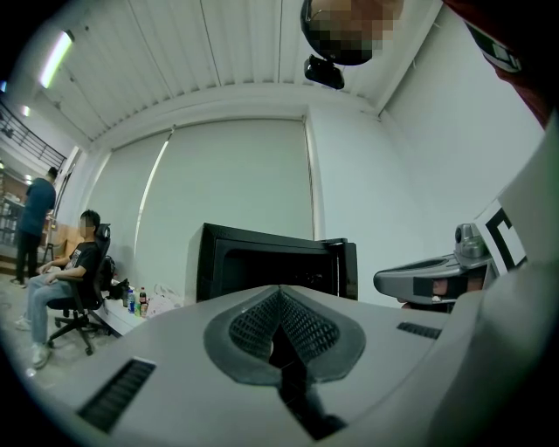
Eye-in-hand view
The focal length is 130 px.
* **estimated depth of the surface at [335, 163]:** 109.1 cm
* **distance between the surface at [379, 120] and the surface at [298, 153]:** 145.8 cm
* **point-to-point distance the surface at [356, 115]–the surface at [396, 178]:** 105.1 cm
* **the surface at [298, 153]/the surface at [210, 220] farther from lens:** the surface at [298, 153]
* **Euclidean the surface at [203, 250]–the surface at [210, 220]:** 114.2 cm
